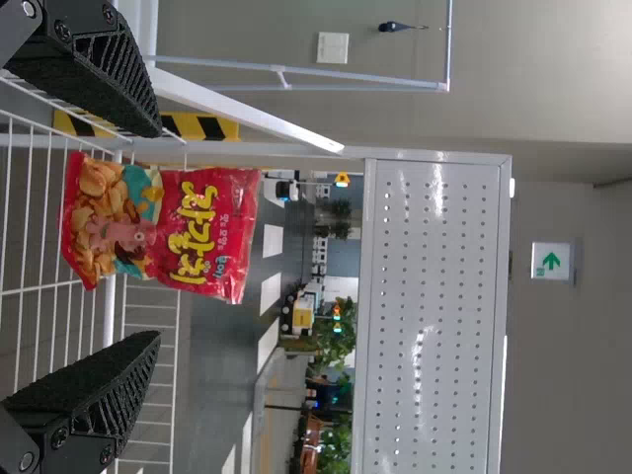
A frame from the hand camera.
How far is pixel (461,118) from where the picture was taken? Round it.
1.5 meters.
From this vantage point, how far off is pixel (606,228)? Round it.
2.1 meters.
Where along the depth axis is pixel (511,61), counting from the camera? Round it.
1.5 meters.
